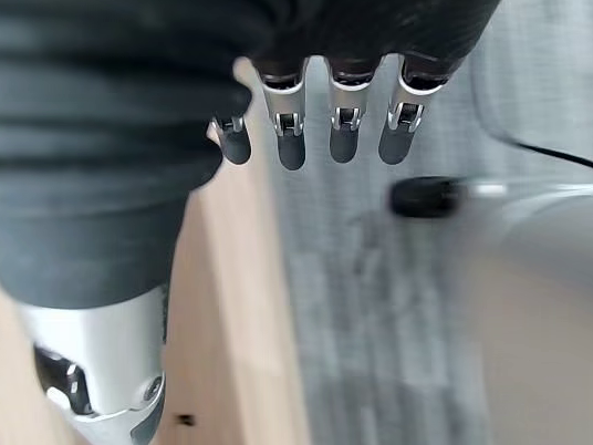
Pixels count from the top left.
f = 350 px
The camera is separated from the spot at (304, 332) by 26.5 inches.
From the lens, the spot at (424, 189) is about 22.0 inches away.
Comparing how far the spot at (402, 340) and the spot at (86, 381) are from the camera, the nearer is the spot at (86, 381).
